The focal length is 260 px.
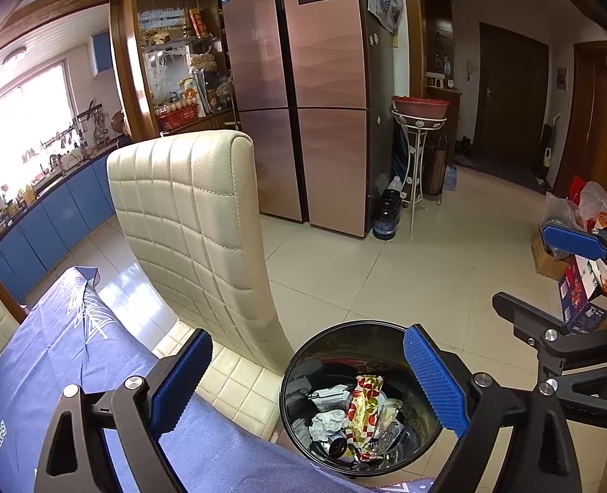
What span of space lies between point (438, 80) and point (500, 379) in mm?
2878

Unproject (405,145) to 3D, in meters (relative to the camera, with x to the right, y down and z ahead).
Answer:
(0.678, -0.682, 1.514)

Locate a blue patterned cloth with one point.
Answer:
(50, 349)

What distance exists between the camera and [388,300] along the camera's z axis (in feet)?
3.904

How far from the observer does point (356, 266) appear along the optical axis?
55.02 inches

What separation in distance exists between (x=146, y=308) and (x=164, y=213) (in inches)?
51.18

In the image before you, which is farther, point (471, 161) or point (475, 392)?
point (471, 161)

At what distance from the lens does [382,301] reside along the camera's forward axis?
1.189 m

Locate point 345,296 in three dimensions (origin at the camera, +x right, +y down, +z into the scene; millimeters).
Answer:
(208, 249, 1245)

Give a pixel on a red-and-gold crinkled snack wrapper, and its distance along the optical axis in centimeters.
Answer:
[361, 408], 40.4 centimeters

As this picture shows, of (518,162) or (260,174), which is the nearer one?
(260,174)

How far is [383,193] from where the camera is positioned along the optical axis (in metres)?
1.615

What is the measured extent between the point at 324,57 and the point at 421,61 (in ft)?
2.481

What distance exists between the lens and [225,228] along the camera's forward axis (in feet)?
0.894

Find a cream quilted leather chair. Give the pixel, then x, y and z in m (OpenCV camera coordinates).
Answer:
(195, 224), at (-0.139, -0.029, 0.309)

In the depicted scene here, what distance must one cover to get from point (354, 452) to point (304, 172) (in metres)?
1.386

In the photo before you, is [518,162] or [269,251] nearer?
[269,251]

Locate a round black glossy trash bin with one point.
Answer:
[422,445]

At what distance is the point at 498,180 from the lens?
7.165 feet

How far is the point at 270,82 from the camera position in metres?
1.186

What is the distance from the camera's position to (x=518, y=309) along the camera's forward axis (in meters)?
0.099

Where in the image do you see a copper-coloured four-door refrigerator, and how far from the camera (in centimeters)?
(308, 100), 115.8 centimeters
